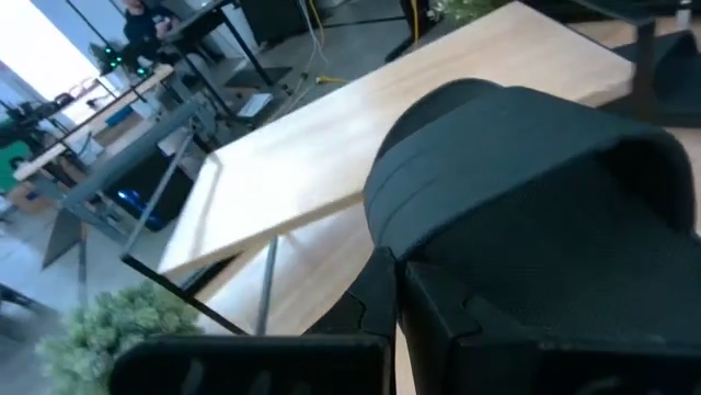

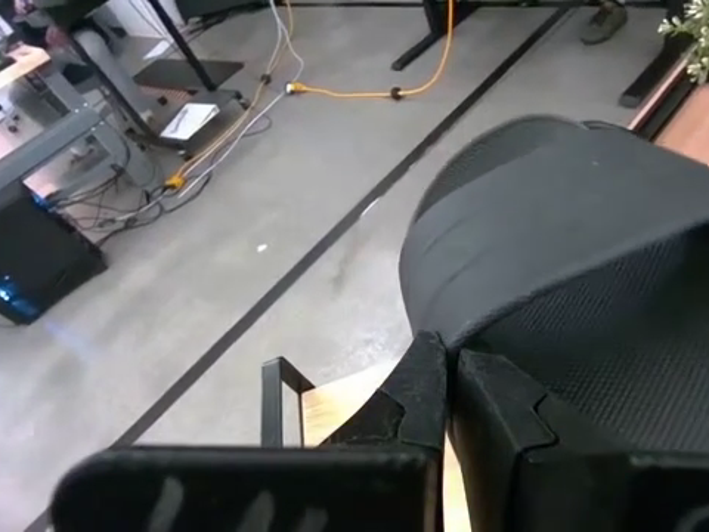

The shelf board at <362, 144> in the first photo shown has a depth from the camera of 31.1 centimetres.
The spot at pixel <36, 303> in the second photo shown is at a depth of 247.2 centimetres.
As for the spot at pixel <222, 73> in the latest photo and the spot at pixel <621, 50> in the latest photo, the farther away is the spot at pixel <222, 73> in the latest photo.
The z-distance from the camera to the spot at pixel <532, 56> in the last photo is 227.9 centimetres.
